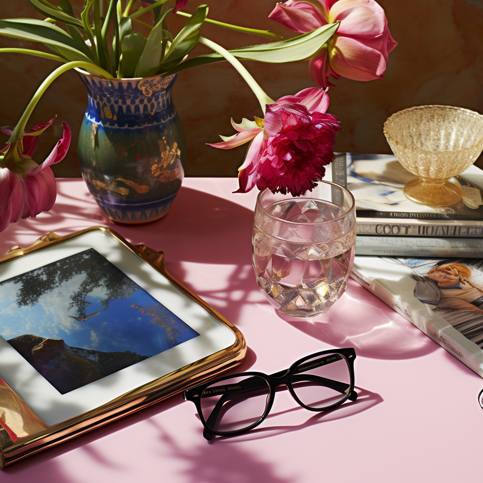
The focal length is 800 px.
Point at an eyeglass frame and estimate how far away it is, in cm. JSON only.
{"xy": [272, 386], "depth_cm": 65.5}
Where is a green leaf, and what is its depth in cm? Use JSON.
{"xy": [270, 50], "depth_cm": 73.4}
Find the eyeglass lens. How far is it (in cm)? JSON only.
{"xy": [235, 403], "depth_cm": 64.8}
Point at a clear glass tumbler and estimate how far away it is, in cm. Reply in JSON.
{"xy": [303, 247], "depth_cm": 69.8}
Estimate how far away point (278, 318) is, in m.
0.746
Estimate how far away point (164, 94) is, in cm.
80.3
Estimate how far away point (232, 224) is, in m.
0.901
